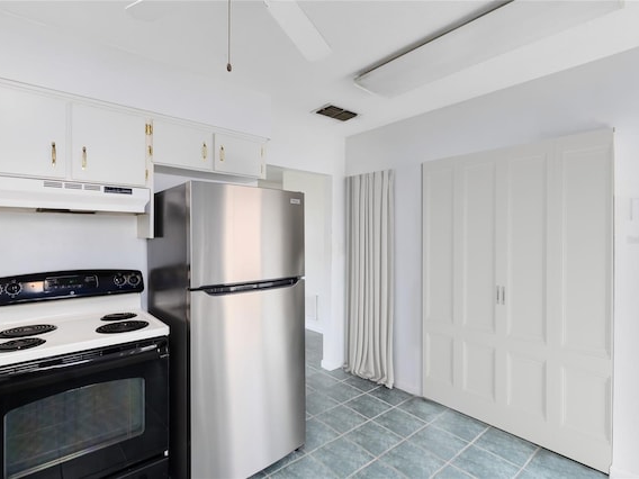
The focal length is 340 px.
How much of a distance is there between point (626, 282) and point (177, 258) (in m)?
2.72

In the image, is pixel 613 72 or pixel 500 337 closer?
pixel 613 72

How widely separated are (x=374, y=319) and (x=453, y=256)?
3.55ft

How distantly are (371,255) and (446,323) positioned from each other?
0.97 meters

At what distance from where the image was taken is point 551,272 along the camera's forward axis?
8.04ft

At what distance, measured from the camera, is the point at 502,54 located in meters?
2.15

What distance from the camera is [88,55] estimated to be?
1936 mm

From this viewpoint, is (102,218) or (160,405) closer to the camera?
(160,405)

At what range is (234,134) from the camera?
2.54m

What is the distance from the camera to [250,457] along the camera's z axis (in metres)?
2.08

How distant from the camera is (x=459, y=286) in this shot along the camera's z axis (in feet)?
9.69

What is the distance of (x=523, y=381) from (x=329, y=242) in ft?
7.04

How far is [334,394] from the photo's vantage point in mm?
3305

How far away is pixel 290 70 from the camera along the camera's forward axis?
93.3 inches

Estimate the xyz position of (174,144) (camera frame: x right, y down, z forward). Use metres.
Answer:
(-0.95, -0.63, 2.24)

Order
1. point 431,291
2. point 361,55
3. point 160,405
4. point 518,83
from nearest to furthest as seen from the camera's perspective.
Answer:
point 160,405, point 361,55, point 518,83, point 431,291

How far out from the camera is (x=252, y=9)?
5.65 ft

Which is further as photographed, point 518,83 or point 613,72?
point 518,83

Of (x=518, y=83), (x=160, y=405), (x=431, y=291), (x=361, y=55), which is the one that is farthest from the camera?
(x=431, y=291)

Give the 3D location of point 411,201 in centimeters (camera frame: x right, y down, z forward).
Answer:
(88, -36, 335)

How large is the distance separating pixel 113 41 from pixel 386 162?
2482mm

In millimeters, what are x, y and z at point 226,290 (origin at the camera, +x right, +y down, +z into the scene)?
(-552, 303, 2022)

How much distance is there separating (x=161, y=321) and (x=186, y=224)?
2.32ft
